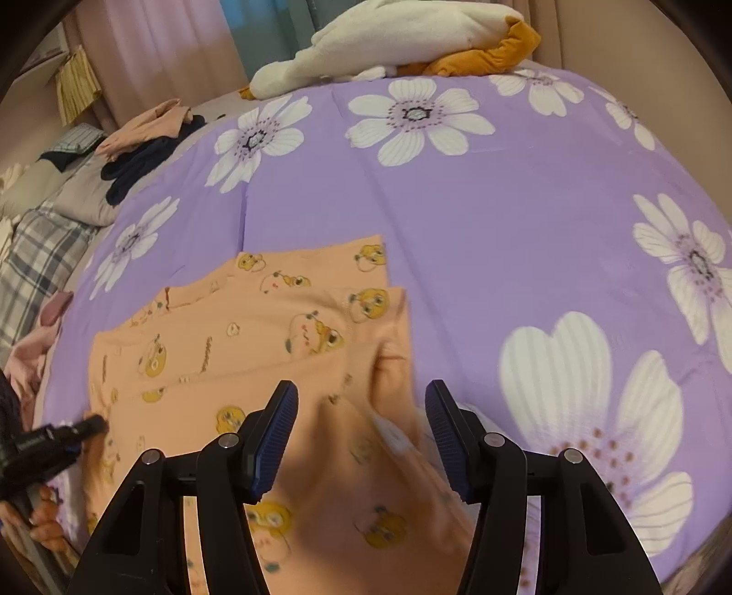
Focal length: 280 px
If I'm looking through this camera, how far away is the purple flowered bedsheet @ 503,192? I need it in cm. Answer in JSON. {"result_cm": 25.1}
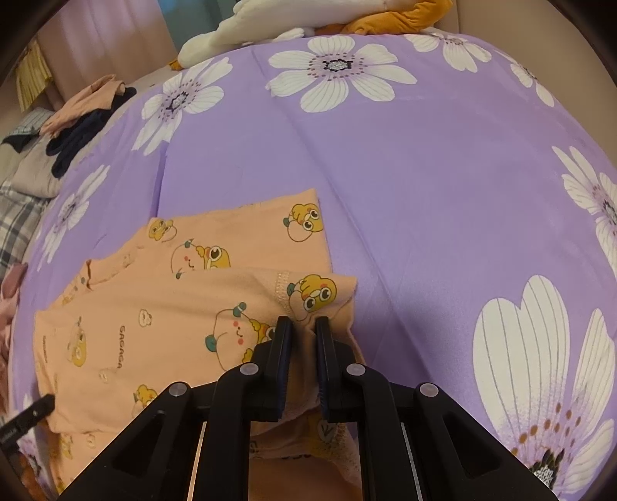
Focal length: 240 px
If I'm looking through this camera, how far away is the peach shirt @ 166,316? I need it in cm. Answer in JSON. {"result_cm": 12.5}
